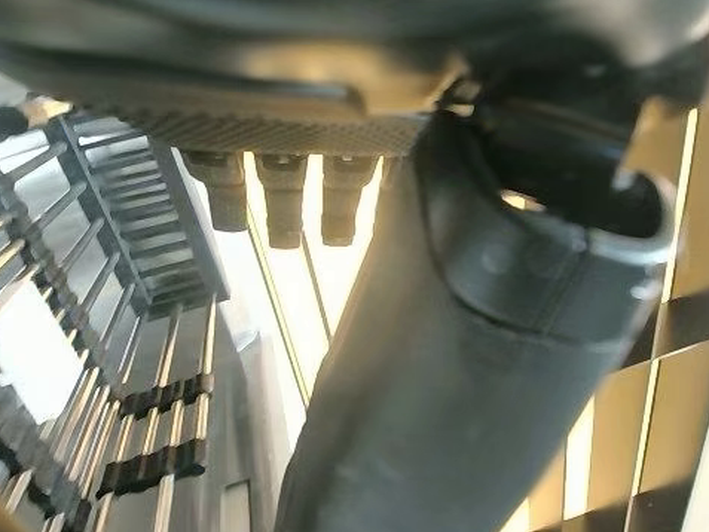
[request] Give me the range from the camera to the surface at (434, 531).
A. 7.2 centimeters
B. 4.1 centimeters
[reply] A
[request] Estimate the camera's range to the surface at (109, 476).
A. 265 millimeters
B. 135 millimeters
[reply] A
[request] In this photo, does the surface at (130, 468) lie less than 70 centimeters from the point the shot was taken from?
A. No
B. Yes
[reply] B
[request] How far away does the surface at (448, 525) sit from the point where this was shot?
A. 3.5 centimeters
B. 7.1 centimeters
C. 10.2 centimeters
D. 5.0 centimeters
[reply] B
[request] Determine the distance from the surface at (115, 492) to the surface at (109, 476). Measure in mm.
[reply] 11 millimeters
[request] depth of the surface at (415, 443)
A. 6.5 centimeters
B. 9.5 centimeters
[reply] A
